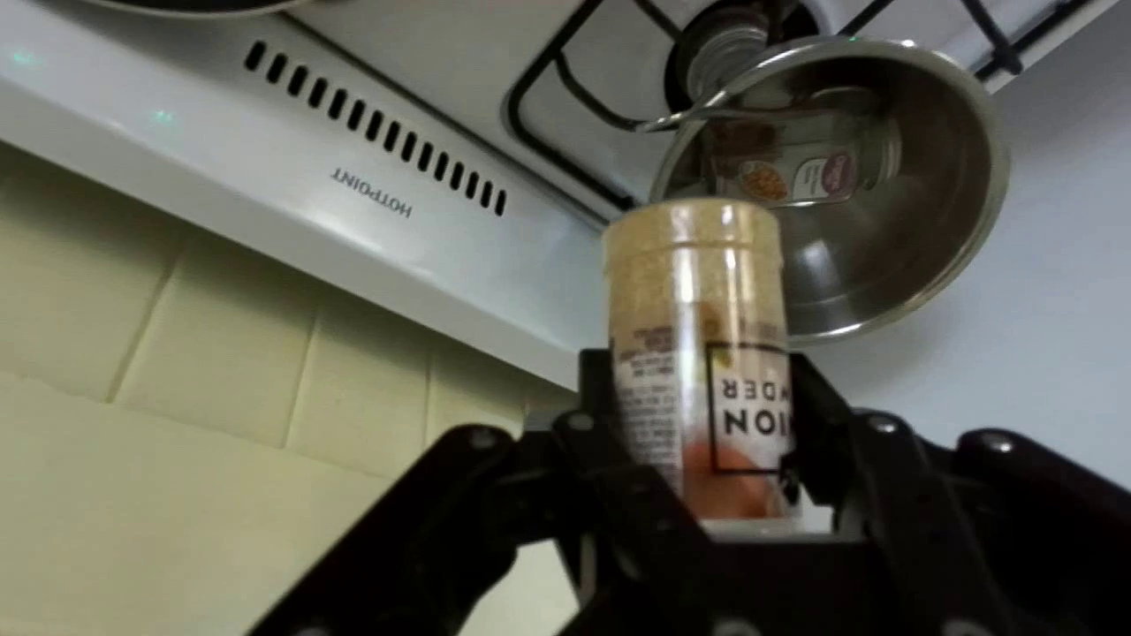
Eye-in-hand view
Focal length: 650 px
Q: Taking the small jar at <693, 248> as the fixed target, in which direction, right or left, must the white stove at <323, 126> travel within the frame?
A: Right.
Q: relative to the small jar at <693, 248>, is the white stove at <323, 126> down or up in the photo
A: Up.
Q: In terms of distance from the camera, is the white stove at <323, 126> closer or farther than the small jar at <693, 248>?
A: Farther.
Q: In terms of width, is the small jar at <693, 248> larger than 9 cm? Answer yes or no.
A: No.
